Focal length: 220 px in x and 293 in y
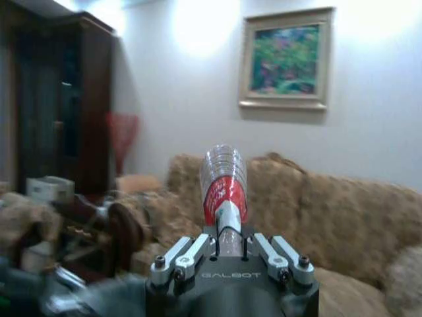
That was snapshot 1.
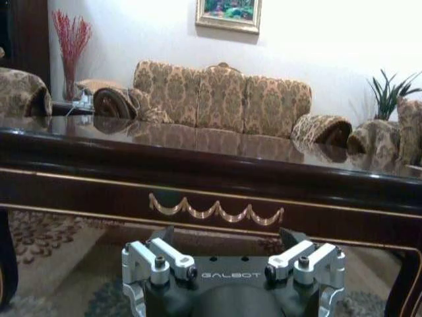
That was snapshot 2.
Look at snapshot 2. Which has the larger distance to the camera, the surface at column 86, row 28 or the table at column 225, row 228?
surface at column 86, row 28
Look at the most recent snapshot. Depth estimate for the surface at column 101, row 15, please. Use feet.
8.6
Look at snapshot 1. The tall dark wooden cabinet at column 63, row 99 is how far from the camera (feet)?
8.7
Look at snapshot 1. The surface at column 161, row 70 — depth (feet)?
8.3
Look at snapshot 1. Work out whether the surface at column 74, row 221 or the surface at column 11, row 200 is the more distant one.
surface at column 74, row 221
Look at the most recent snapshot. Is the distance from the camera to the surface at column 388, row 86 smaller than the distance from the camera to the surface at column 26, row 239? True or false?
False.
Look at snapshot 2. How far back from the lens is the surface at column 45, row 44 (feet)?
8.5
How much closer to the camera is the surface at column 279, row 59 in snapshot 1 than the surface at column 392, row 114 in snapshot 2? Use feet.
2.1
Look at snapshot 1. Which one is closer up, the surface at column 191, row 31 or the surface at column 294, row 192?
surface at column 294, row 192
